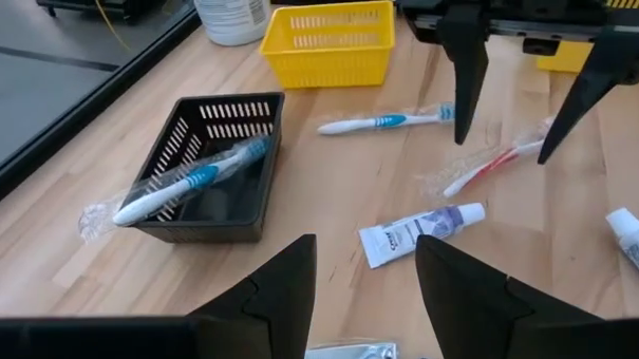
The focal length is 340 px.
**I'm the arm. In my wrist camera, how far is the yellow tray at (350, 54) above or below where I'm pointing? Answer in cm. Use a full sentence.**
From the hand camera's perspective, the yellow tray at (350, 54) is offset from the gripper centerline by 7.1 cm up.

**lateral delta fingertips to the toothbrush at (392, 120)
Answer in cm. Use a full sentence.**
The off-center distance of the toothbrush at (392, 120) from the gripper centerline is 4.6 cm to the right.

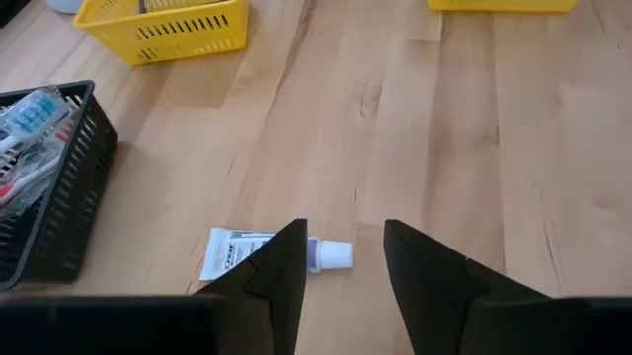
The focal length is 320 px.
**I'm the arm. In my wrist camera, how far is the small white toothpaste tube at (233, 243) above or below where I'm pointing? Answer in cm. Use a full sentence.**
From the hand camera's perspective, the small white toothpaste tube at (233, 243) is offset from the gripper centerline by 5.5 cm down.

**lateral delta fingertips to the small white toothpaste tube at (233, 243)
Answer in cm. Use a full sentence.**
The off-center distance of the small white toothpaste tube at (233, 243) from the gripper centerline is 6.6 cm to the left.

